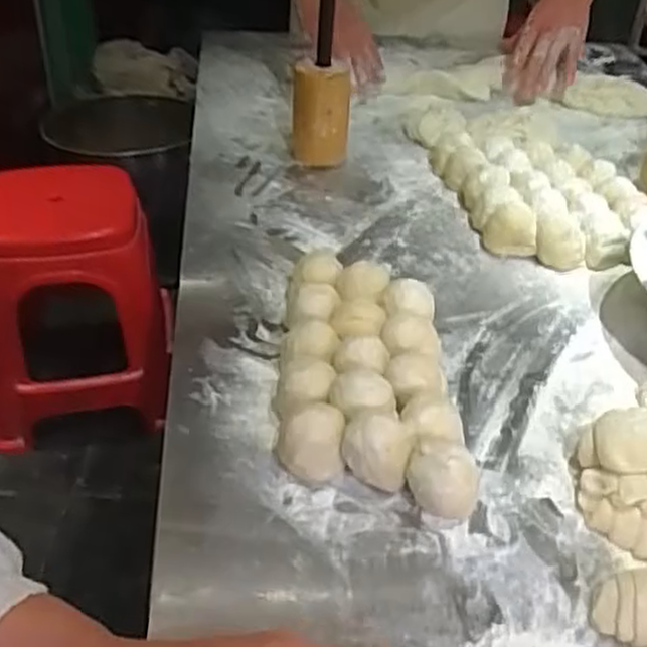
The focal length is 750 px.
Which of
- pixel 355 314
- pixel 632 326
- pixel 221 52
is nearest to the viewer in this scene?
pixel 355 314

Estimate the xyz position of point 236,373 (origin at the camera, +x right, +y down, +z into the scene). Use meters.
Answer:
(-0.074, 0.043, 0.660)

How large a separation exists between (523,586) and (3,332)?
50.39 inches

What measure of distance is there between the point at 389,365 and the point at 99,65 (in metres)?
1.878

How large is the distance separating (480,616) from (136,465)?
112.1 centimetres

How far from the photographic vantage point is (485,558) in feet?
1.703

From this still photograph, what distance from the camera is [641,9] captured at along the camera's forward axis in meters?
1.643

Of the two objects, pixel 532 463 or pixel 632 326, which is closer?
pixel 532 463

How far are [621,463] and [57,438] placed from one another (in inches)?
49.15

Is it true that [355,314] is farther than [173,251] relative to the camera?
No

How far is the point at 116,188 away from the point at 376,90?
65.8cm

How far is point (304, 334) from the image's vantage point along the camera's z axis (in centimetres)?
63.7

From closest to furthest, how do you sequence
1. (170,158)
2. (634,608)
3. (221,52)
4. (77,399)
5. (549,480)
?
1. (634,608)
2. (549,480)
3. (221,52)
4. (77,399)
5. (170,158)

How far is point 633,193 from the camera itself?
0.827 m

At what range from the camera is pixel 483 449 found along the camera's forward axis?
60.4 centimetres

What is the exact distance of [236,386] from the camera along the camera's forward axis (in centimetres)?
64.7

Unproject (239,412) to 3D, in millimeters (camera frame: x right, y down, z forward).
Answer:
(-68, 73, 629)

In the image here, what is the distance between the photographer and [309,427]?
0.551 metres

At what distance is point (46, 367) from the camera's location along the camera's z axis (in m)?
1.553

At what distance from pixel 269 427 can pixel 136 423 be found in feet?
3.278

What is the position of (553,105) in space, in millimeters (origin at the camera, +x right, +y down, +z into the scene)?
(357, -338, 1146)

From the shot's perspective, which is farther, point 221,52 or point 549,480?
point 221,52

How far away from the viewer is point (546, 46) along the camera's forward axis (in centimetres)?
110.3
